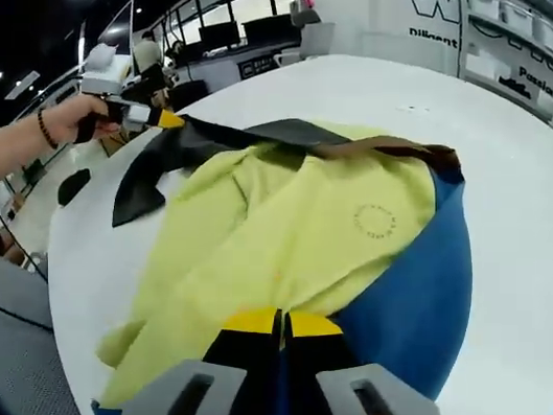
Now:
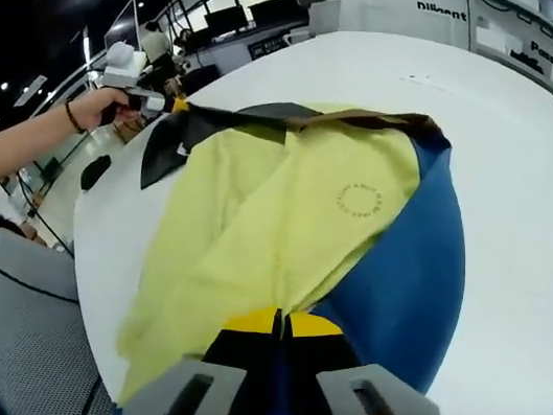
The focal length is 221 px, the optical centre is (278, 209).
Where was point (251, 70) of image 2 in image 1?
[245, 88]
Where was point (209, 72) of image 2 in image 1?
[198, 87]
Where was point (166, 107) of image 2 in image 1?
[151, 119]
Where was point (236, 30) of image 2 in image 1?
[228, 46]
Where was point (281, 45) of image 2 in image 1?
[271, 65]
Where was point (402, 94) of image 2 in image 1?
[404, 126]
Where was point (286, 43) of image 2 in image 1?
[277, 63]
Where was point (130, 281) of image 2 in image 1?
[108, 322]
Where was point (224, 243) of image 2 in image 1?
[219, 296]
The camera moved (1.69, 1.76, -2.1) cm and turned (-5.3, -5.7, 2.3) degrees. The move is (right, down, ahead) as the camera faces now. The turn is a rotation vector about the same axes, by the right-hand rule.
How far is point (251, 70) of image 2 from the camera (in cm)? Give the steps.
Match in image 1: (245, 88)
Lens distortion: too large to triangulate
Depth by eye ~ 48.6 cm
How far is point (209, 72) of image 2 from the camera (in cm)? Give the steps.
Match in image 1: (198, 87)
Lens distortion: too large to triangulate
Depth by eye ~ 199.8 cm
